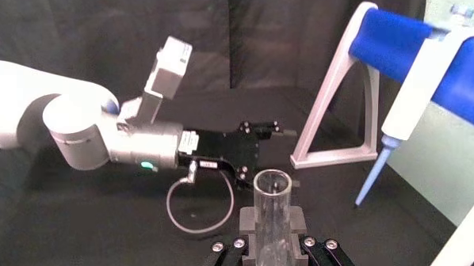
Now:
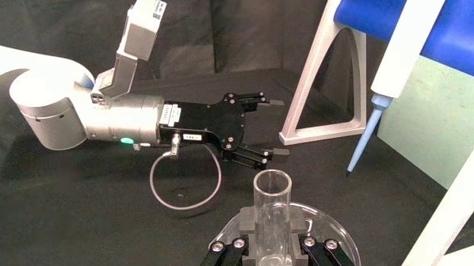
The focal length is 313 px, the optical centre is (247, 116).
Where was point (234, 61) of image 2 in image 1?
[249, 77]
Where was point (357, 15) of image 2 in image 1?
[372, 52]
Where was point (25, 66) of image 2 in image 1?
[57, 91]
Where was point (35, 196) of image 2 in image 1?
[58, 209]
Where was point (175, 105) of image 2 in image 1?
[193, 132]
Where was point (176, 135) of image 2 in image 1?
[193, 162]
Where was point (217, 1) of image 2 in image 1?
[235, 21]
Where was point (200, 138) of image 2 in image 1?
[215, 165]
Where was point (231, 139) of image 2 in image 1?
[245, 169]
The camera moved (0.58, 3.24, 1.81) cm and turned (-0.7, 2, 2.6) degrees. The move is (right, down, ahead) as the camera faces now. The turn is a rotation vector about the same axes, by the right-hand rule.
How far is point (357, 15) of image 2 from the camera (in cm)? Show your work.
In image 1: (372, 52)
Lens distortion: small
Without the rotation = (372, 52) rotated by (0.7, -2, -2.6) degrees = (357, 44)
Parallax in y = 44 − 15 = 29 px
Pixels from centre = 44 − 116 = -72 px
Depth = (focal length × move down − pixels from centre × move ahead) ÷ parallax = (313 × 3.24 − (-72) × 1.81) ÷ 29 = (1014.12 − (-130.32)) ÷ 29 = 1144.44 ÷ 29 = 39.5 cm
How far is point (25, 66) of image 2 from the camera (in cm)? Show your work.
In image 1: (57, 91)
Lens distortion: small
Without the rotation = (57, 91) rotated by (0.7, -2, -2.6) degrees = (40, 96)
Parallax in y = 96 − 66 = 30 px
Pixels from centre = 96 − 116 = -20 px
Depth = (focal length × move down − pixels from centre × move ahead) ÷ parallax = (313 × 3.24 − (-20) × 1.81) ÷ 30 = (1014.12 − (-36.2)) ÷ 30 = 1050.32 ÷ 30 = 35.0 cm
